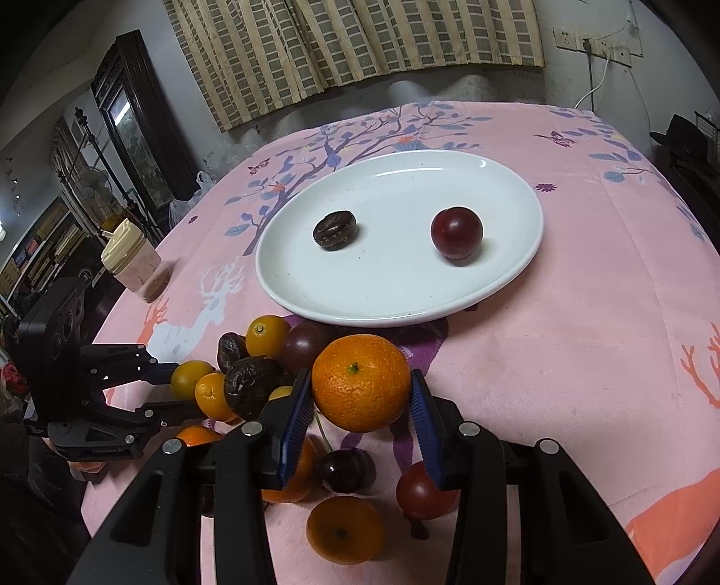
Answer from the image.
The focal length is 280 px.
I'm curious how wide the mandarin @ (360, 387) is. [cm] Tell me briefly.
The mandarin @ (360, 387) has a width of 4.1 cm.
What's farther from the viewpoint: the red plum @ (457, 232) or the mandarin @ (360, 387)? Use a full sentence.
Between the red plum @ (457, 232) and the mandarin @ (360, 387), the more distant from the lens is the red plum.
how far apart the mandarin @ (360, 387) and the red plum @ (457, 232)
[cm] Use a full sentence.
Measured point to point, the mandarin @ (360, 387) and the red plum @ (457, 232) are 13.1 cm apart.
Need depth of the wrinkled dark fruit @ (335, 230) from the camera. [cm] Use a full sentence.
In this image, the depth of the wrinkled dark fruit @ (335, 230) is roughly 24.1 cm.
